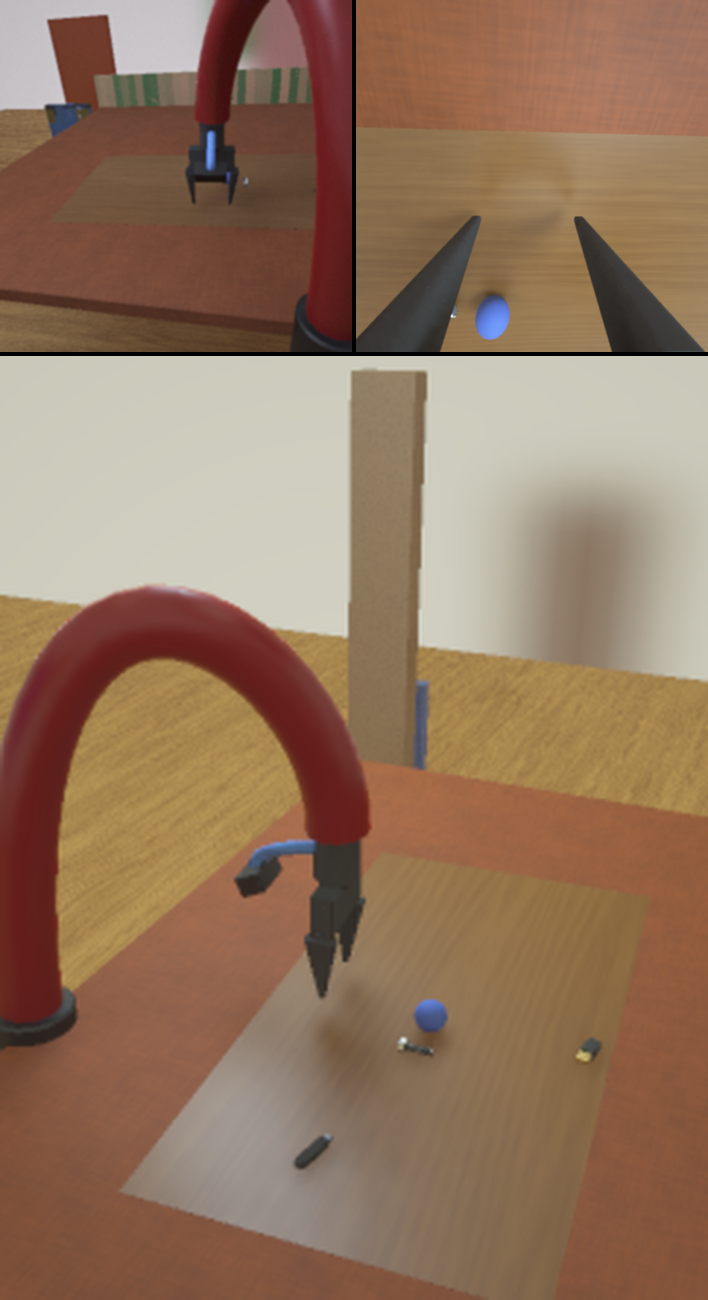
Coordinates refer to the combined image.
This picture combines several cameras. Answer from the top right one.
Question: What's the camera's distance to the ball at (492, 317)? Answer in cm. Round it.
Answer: Estimated at 15 cm.

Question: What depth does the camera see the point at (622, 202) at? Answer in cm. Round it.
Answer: I'd estimate 14 cm.

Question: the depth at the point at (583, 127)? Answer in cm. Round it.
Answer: About 11 cm from the camera.

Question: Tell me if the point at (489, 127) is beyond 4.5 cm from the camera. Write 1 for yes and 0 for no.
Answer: 1

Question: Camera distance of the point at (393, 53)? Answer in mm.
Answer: Roughly 91 mm from the viewpoint.

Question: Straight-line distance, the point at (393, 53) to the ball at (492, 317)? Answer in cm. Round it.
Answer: It comes to 21 cm.

